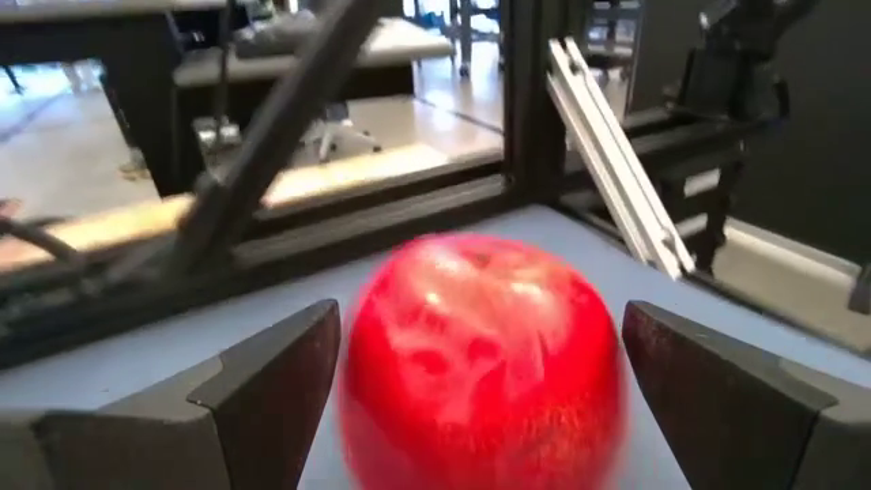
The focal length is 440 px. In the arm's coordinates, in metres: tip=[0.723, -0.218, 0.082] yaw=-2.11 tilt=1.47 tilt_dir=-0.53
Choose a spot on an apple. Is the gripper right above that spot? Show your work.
Apple: pixel (483, 360)
Spot straight below the gripper: (479, 326)
Offset right in the image ≈ 0.000 m
Offset up in the image ≈ -0.020 m
Image right, in the arm's axes = (cos(yaw), sin(yaw)) = (cos(-2.11), sin(-2.11)) = (-0.513, -0.858)
Image up, in the arm's axes = (-sin(yaw), cos(yaw)) = (0.858, -0.513)
Move = offset right × image right + offset up × image up = 0.000 × (-0.513, -0.858) + (-0.020) × (0.858, -0.513) = (-0.017, 0.010) m
New position = tip + move = (0.723, -0.218) + (-0.017, 0.010) = (0.706, -0.208) m
Distance to move = √((-0.017)² + 0.010²) = 0.01972 m
Lined up (within 0.02 m)? 0.01972 < 0.02, so yes
